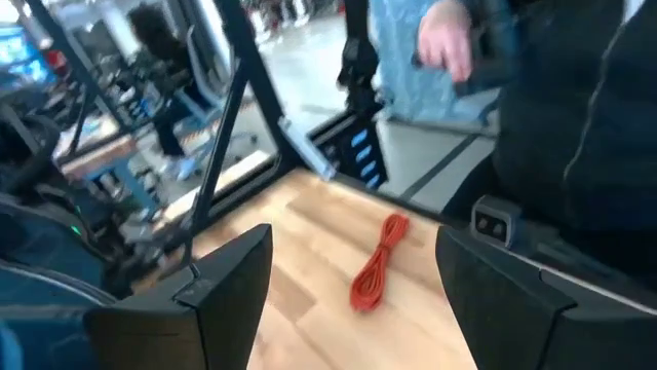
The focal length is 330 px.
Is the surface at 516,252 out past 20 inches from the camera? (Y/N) N
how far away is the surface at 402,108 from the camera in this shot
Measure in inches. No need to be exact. 118 inches
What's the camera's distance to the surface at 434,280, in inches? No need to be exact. 15 inches
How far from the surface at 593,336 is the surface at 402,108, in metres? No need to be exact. 3.09 metres
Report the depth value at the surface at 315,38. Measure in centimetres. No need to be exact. 492 centimetres
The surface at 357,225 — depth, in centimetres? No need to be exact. 51 centimetres
